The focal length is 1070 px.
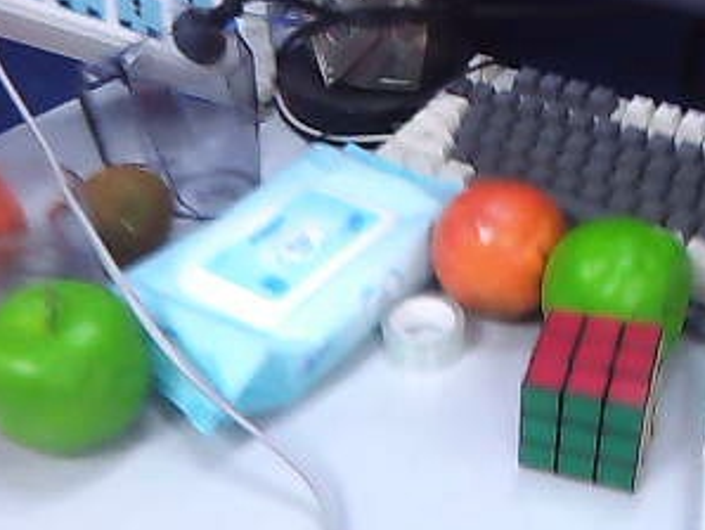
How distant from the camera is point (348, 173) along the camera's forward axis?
25.82 inches

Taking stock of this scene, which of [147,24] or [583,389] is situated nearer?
[583,389]

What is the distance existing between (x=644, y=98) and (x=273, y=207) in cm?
27.3

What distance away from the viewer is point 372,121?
2.475 ft

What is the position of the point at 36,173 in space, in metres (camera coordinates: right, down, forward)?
(-0.213, -0.062, 0.775)

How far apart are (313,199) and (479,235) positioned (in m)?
0.117

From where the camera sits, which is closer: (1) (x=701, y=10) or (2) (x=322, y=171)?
(1) (x=701, y=10)

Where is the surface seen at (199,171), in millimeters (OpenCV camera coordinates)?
(-93, -58, 685)

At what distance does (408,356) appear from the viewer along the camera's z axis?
1.889 ft

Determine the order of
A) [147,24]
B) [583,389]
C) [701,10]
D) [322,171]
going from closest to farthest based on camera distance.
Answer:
[583,389] → [701,10] → [322,171] → [147,24]

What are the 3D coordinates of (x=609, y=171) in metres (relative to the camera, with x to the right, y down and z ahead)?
(0.154, -0.057, 0.634)

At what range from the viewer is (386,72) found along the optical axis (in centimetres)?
75.6

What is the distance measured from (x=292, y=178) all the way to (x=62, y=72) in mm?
274

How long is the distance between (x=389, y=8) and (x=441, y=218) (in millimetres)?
193

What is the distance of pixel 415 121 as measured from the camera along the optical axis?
2.329 feet

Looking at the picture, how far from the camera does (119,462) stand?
0.548m

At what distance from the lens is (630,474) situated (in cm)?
48.8

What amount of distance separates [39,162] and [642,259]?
456 mm

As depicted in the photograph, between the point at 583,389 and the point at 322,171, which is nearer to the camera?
the point at 583,389

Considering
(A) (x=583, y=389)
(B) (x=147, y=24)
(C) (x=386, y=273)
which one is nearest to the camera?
(A) (x=583, y=389)

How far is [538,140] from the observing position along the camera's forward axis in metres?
0.670

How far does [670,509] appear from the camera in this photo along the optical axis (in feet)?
1.594

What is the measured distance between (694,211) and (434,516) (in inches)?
9.39
